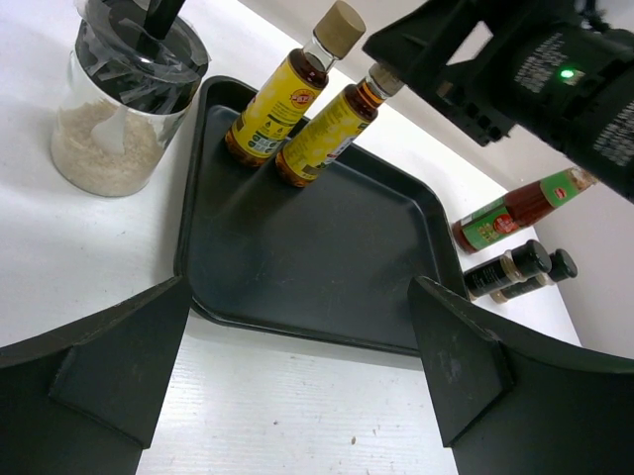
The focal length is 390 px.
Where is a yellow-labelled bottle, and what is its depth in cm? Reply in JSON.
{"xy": [254, 138], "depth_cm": 32.6}
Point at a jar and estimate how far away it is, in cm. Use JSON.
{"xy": [133, 81], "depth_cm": 18.6}
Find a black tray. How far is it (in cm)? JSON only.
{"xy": [315, 262], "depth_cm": 35.3}
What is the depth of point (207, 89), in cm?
33.5
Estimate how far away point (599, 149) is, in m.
0.184
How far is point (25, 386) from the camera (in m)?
0.066
